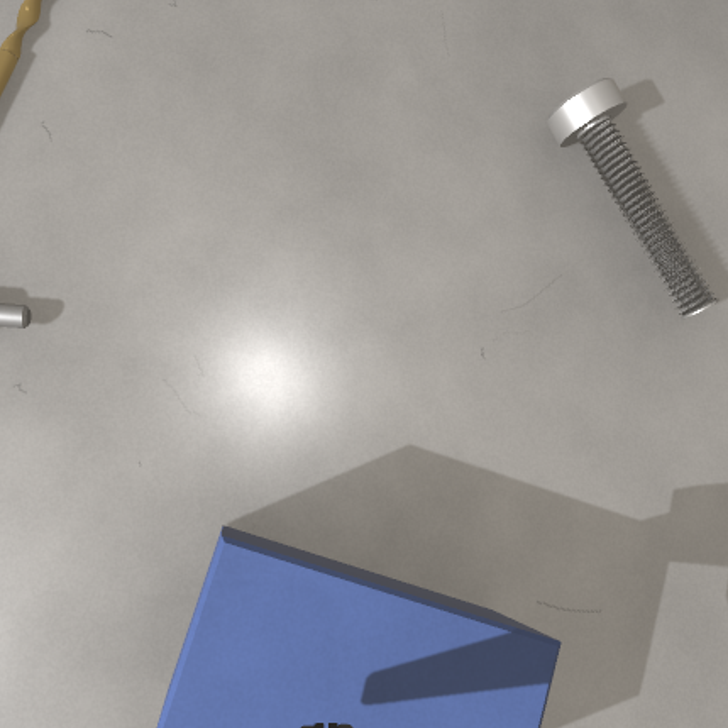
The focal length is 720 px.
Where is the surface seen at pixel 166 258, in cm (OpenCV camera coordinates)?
(-4.9, -2.6, 17.9)

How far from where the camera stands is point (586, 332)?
19.7 cm

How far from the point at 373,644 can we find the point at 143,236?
4.39 inches

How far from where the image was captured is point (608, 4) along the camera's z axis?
21.5 centimetres

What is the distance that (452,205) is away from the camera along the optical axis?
196 millimetres

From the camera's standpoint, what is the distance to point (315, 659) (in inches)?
5.19

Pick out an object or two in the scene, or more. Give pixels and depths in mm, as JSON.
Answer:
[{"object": "block", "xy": [364, 669], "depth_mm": 133}, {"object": "bolt", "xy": [628, 187], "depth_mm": 191}]

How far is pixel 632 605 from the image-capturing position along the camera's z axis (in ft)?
0.61

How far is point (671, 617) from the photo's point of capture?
188 mm

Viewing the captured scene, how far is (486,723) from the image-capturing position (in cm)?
13.6

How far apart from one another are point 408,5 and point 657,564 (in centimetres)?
16.4

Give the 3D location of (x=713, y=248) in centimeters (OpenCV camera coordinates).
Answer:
(9.7, -3.2, 20.8)

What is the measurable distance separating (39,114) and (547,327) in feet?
0.46

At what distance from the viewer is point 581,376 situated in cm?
19.4
